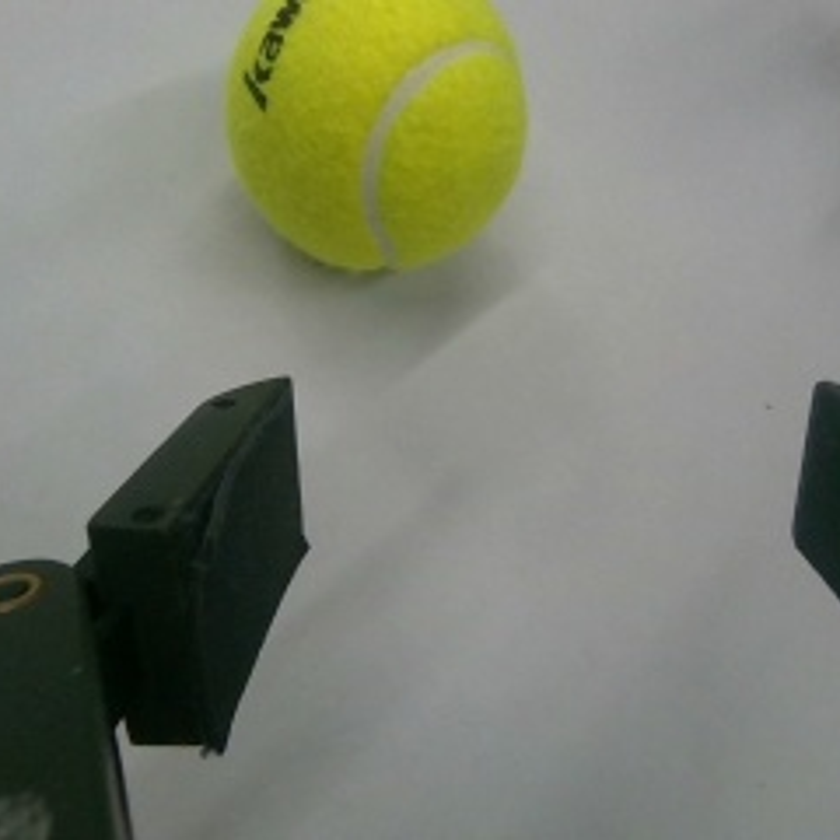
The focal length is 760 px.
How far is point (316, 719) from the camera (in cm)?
14.5
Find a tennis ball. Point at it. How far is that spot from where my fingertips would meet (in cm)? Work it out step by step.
Where the fingertips would meet: pixel (540, 433), depth ≈ 11.2 cm
Tennis ball: pixel (372, 82), depth ≈ 13.8 cm
Ahead = object depth - fingertip depth = 13.8 - 11.2 = 2.6 cm
Right of the fingertips ≈ -2.8 cm
Down from the fingertips ≈ -6.4 cm
Total distance = sqrt(ahead^2 + right^2 + down^2) = sqrt(2.6^2 + (-2.8)^2 + (-6.4)^2) = 7.5 cm
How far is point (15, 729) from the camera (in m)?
0.05
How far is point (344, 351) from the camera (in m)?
0.18
